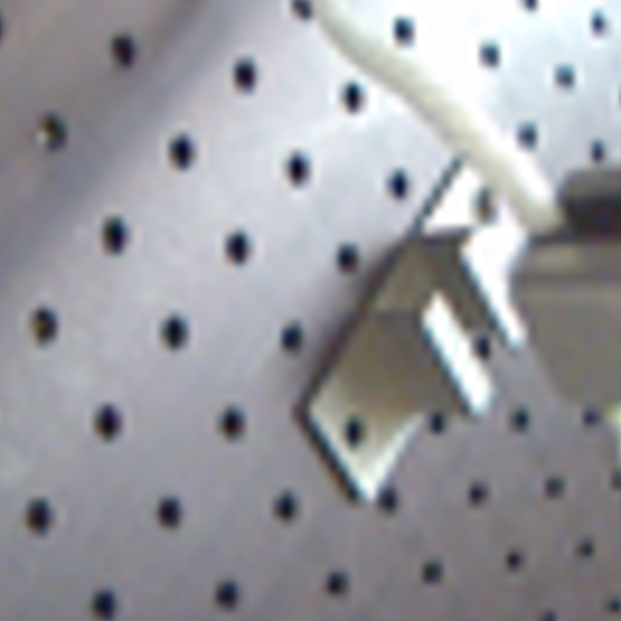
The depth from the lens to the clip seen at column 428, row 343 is 0.26 metres.
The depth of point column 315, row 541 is 0.28 metres.
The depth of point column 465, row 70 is 0.30 metres.
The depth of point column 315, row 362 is 0.27 metres.
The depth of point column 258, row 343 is 0.27 metres.
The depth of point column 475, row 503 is 0.31 metres.
